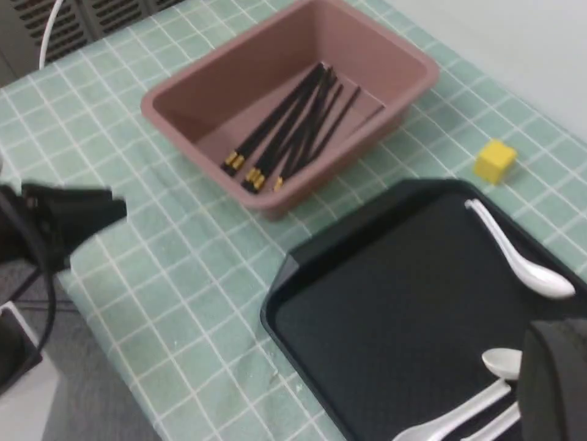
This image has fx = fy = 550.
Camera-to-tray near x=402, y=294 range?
roughly 23.4 inches

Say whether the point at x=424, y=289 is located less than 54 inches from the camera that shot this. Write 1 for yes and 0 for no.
1

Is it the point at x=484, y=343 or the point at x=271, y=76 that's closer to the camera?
the point at x=484, y=343

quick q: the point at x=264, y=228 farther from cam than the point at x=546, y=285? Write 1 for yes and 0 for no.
1

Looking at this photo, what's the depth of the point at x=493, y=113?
roughly 29.2 inches

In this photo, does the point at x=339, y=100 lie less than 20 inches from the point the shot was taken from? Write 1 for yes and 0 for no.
0

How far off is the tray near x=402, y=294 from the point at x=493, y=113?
roughly 12.2 inches

